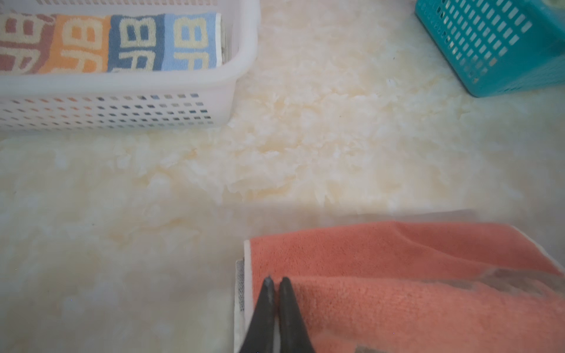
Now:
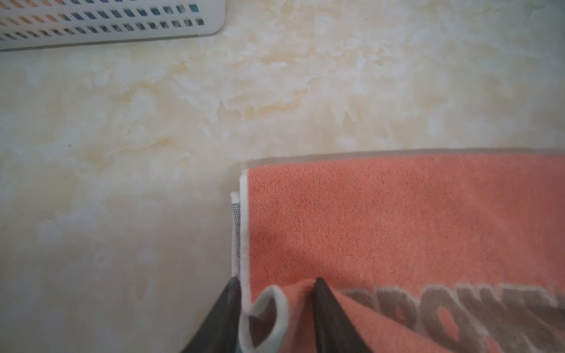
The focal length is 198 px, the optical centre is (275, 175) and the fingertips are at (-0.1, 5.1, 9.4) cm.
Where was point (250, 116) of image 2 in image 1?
[249, 198]
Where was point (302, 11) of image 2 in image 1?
[291, 107]
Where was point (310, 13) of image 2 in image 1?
[297, 110]
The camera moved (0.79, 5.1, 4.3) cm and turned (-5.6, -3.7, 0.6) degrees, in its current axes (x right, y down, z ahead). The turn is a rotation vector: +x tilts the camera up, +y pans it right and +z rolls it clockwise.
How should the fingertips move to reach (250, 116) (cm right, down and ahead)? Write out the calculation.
Same point in image 1: (249, 198)
Lens distortion: small, but non-square pixels can throw off triangulation
Estimated depth ≈ 17.3 cm
Right of the camera ≈ -2.2 cm
Down from the camera ≈ -4.9 cm
Offset = (right, down, depth) − fingertips = (-2.2, -4.9, 17.3) − (-0.1, 5.1, 9.4) = (-2.1, -10.0, 7.9) cm
Between the fingers? no
